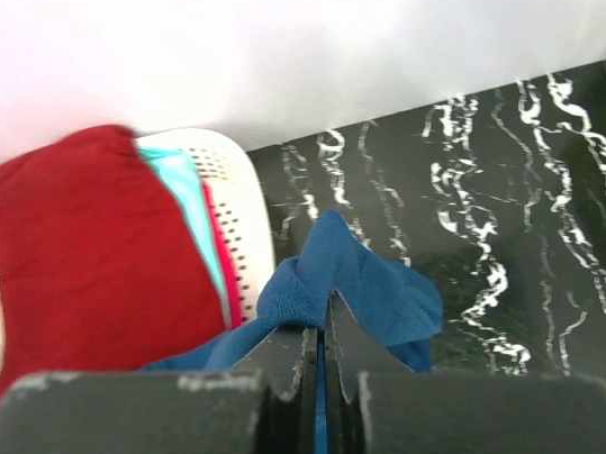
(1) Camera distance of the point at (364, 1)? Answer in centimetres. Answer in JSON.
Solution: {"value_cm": 32.9}
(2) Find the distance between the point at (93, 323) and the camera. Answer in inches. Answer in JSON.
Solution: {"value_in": 16.8}
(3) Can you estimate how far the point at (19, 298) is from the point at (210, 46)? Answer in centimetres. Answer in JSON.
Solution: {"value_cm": 31.9}
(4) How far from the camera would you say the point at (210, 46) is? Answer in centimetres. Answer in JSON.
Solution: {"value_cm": 34.4}
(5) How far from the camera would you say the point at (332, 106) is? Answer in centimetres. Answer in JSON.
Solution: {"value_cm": 45.4}
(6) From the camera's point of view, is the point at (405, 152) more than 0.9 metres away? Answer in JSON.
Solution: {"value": false}
